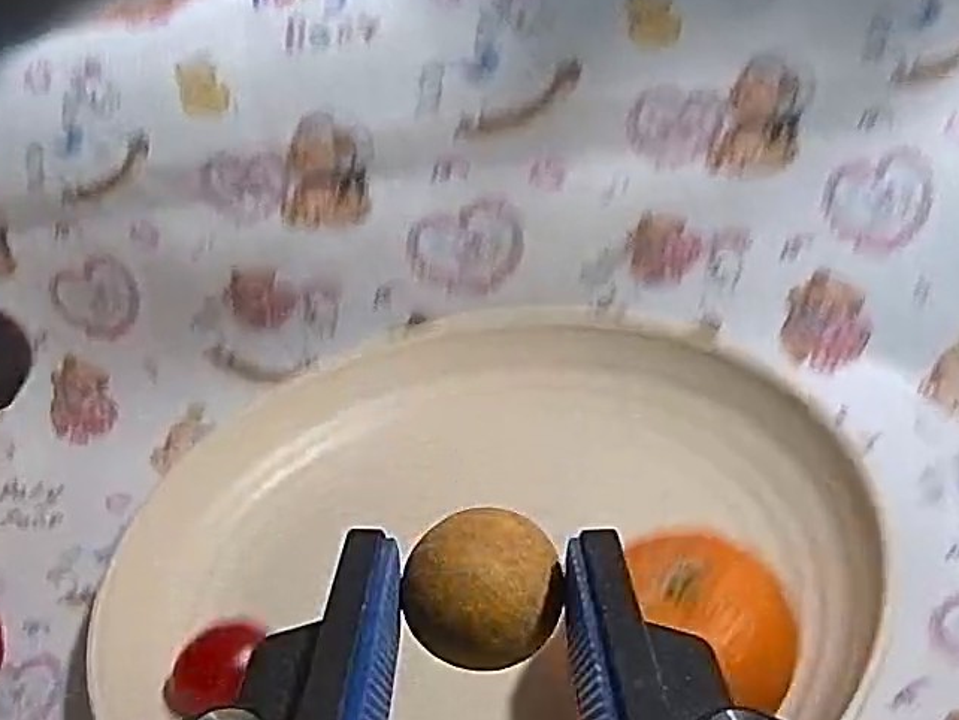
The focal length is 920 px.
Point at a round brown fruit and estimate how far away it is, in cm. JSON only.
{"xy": [481, 587], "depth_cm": 11.8}
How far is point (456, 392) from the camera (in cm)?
28.9
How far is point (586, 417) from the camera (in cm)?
27.1
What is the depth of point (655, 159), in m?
0.271
